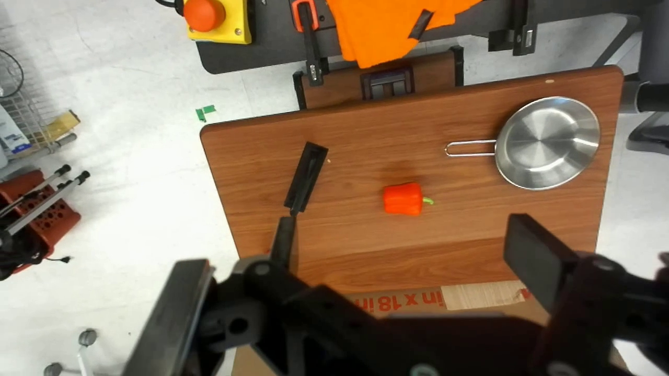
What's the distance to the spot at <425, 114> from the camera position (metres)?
Roughly 0.541 metres
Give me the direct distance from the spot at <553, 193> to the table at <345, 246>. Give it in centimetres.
Roughly 33.5 centimetres
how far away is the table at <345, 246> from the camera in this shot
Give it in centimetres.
Roughly 65.5 centimetres
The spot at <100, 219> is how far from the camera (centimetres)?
Roughly 156.9 centimetres
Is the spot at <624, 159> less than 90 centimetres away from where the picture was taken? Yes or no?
No
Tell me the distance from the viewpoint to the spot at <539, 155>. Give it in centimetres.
Roughly 55.0 centimetres
